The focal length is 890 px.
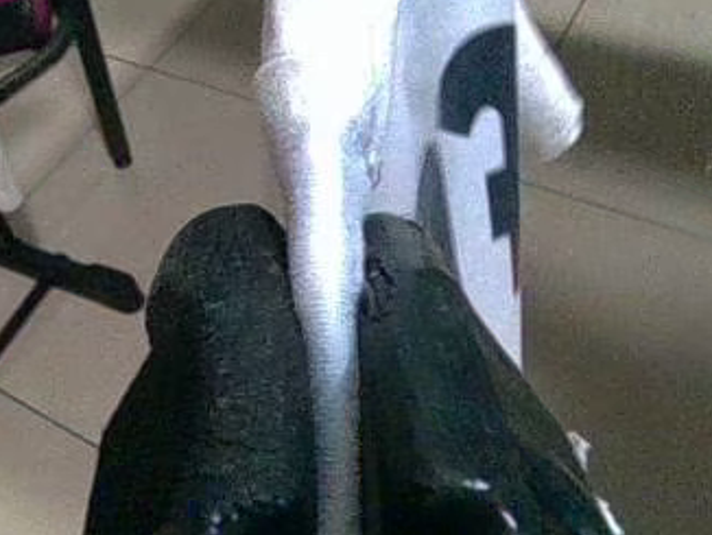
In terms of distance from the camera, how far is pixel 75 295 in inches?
39.38

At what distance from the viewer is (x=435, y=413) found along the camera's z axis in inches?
2.47

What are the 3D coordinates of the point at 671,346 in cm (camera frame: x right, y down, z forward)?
(32.0, 7.9, 97.2)

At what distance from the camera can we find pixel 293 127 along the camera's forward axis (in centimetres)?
7.6

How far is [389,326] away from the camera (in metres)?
0.070

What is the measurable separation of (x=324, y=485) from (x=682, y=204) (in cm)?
108.6

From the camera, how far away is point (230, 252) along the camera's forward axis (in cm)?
7.6

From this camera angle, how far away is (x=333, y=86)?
7.8 cm

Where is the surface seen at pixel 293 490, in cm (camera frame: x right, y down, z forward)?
(-0.4, 1.5, 6.1)

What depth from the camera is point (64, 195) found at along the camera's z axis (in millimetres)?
1099

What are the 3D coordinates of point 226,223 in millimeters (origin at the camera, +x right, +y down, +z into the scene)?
(-12, -4, 80)

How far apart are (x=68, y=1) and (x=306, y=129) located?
0.944 m

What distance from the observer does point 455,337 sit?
0.069 metres

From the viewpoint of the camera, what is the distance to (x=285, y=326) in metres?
0.071

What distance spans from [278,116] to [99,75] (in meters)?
0.996
